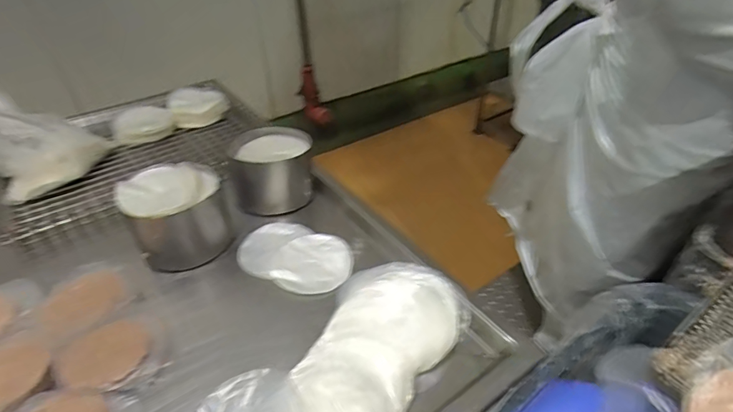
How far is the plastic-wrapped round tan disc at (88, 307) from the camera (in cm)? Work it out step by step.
Edges: (39, 322), (124, 280)
True span ~ 12.8 cm
Apparent span = sqrt((124 - 39)**2 + (322 - 280)**2) = 95 px
Focal length ~ 420 px
Distance from the camera = focal length * true span / apparent span = 420 * 12.8 / 95 = 56.6 cm
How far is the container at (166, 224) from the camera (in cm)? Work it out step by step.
Edges: (154, 165), (204, 264)
True span ~ 17.3 cm
Apparent span = sqrt((204 - 154)**2 + (264 - 165)**2) = 111 px
Distance from the camera = focal length * true span / apparent span = 420 * 17.3 / 111 = 65.5 cm
